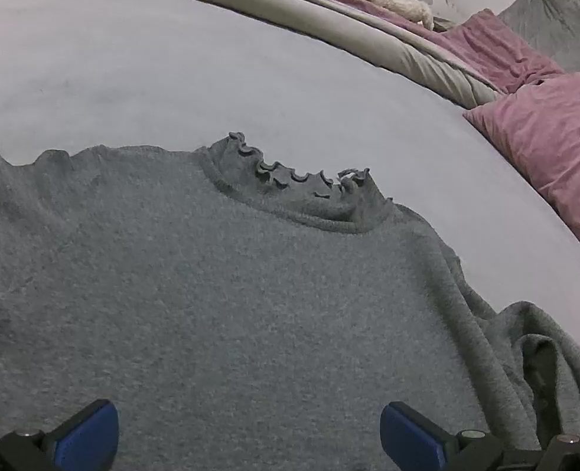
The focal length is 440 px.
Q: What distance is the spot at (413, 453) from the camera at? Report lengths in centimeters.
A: It's about 10.9 centimeters away.
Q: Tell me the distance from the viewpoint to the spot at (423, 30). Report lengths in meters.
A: I'd estimate 0.948 meters.
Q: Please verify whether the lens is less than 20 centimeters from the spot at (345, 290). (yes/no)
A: no
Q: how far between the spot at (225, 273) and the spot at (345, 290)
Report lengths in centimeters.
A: It comes to 7.7 centimeters.
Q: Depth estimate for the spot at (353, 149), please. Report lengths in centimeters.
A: The spot at (353, 149) sits about 45.7 centimeters away.
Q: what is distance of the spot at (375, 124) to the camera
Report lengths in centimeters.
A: Close to 55.8 centimeters.
